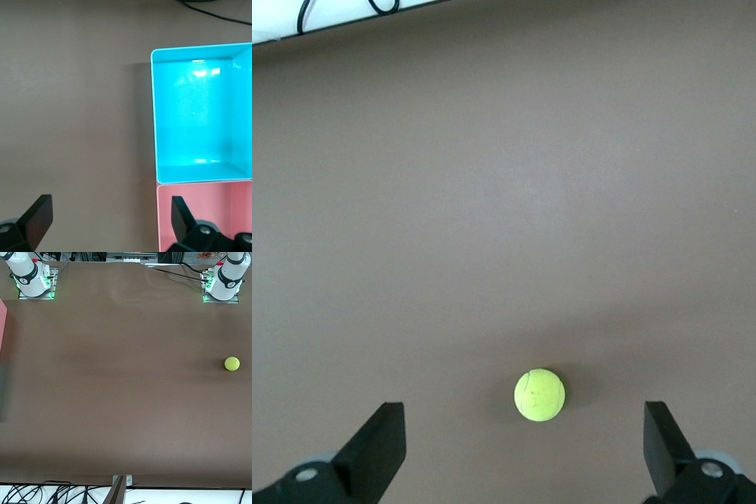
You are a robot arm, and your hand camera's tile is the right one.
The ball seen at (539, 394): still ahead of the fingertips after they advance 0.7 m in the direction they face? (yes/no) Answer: No.
